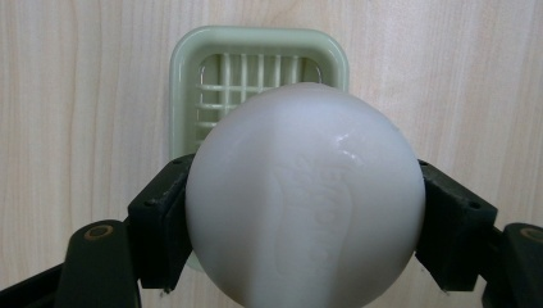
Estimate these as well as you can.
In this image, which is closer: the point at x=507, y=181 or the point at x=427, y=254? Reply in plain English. The point at x=427, y=254, by the look of it.
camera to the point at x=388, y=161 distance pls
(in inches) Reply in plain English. Somewhere near 2.7 inches.
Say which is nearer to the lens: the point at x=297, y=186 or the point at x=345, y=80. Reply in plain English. The point at x=297, y=186 sits closer.
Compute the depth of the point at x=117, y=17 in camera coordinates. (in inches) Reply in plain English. It's 6.1 inches away.
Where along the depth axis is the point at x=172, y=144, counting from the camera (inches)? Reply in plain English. Estimated at 5.4 inches.
